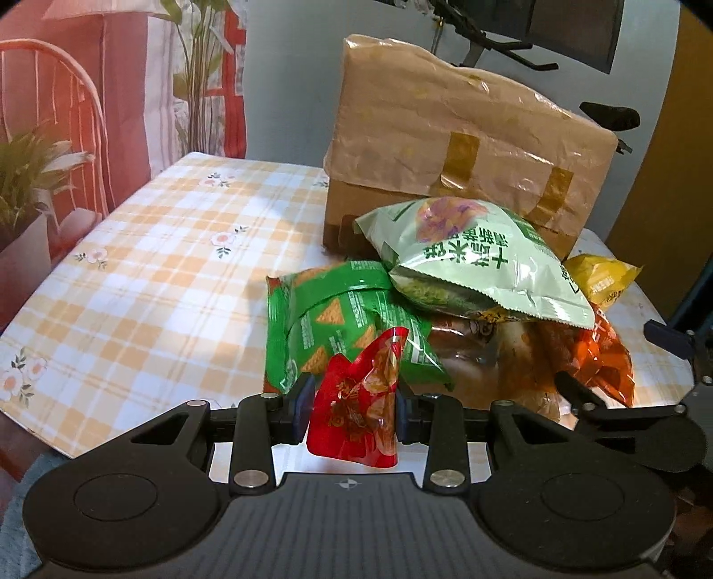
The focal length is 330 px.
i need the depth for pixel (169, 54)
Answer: About 41 cm.
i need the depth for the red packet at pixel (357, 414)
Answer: About 13 cm.
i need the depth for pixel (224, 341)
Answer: About 26 cm.
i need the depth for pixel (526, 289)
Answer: About 18 cm.
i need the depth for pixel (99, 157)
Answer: About 36 cm.
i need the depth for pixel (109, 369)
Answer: About 22 cm.
